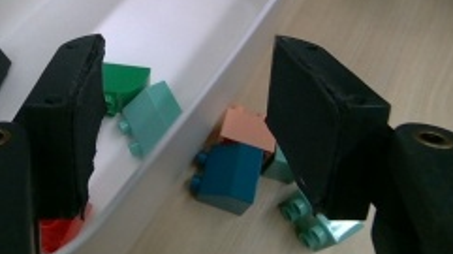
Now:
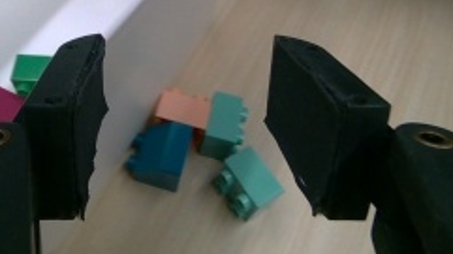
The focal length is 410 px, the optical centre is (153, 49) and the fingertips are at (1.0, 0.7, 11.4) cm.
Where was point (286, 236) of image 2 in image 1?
out of view
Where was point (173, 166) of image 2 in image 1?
[244, 191]
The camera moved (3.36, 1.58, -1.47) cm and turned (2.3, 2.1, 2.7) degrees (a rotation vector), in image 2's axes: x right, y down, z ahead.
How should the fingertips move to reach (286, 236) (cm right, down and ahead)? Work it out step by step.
In image 1: out of view, so can't triangulate
Estimated depth ≈ 24.1 cm
Right of the camera = (x - centre x) × depth / focal length = (286 - 153) × 24.1 / 410 = 7.8 cm
Down from the camera = (y - centre y) × depth / focal length = (236 - 49) × 24.1 / 410 = 11.0 cm
Offset = (right, down, depth) - fingertips = (7.8, 11.0, 24.1) - (1.0, 0.7, 11.4) = (6.8, 10.3, 12.7) cm
Between the fingers? no
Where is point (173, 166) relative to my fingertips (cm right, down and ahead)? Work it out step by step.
In image 1: (244, 191)
Lens distortion: small
Without the rotation = (244, 191) rotated by (-2.3, -2.1, -2.7) degrees = (237, 204)
Disparity in x = 237 - 173 = 64 px
Pixels from centre = 237 - 153 = 84 px
Depth = (focal length × move right - pixels from centre × move ahead) / disparity = (410 × 3.36 - 84 × (-1.47)) / 64 = (1377.6 - (-123.48)) / 64 = 1501.08 / 64 = 23.5 cm
Right of the camera = (x - centre x) × depth / focal length = (173 - 153) × 23.5 / 410 = 1.1 cm
Down from the camera = (y - centre y) × depth / focal length = (166 - 49) × 23.5 / 410 = 6.7 cm
Offset = (right, down, depth) - fingertips = (1.1, 6.7, 23.5) - (1.0, 0.7, 11.4) = (0.1, 6.0, 12.1) cm
Between the fingers? no
